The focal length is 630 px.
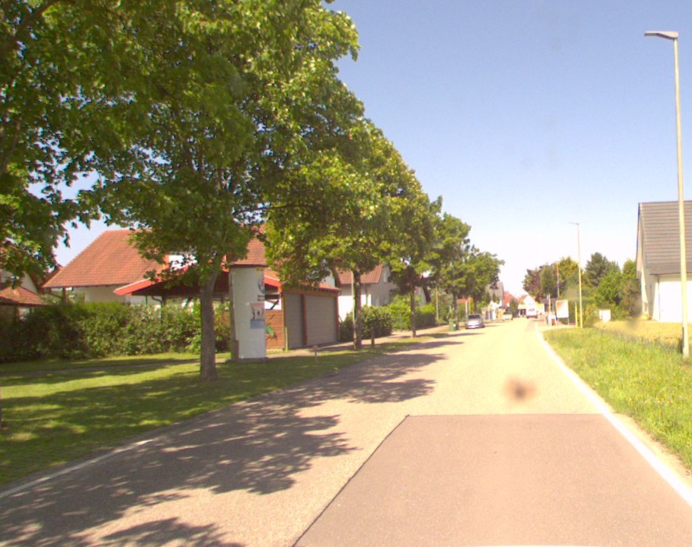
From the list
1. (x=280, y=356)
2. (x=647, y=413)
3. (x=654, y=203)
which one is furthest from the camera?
(x=654, y=203)

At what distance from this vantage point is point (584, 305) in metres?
54.8

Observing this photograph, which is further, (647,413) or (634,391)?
(634,391)

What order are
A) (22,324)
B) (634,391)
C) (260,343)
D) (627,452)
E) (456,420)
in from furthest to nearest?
(22,324) → (260,343) → (634,391) → (456,420) → (627,452)

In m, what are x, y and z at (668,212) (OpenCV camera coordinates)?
(25.55, -4.94, 45.88)

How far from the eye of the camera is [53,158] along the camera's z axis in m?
12.0

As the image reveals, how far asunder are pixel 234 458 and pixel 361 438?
1442 millimetres

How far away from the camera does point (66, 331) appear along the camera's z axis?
98.9 feet

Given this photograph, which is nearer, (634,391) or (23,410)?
(634,391)

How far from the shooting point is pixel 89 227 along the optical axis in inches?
434

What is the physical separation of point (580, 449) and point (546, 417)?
198 centimetres

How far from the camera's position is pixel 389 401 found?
11.0 m

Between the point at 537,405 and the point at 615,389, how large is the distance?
1.57 metres

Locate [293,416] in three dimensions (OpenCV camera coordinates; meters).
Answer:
(-0.70, 2.20, 10.24)

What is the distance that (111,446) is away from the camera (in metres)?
9.12

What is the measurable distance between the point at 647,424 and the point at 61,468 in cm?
673

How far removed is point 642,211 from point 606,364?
37.8 meters

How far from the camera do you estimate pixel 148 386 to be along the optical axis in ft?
53.3

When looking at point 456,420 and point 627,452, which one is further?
point 456,420

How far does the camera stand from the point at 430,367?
57.0 ft

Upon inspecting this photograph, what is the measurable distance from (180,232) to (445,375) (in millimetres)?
6458

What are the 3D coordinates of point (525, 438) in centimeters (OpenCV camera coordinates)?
(213, 192, 712)

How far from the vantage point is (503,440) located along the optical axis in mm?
7112
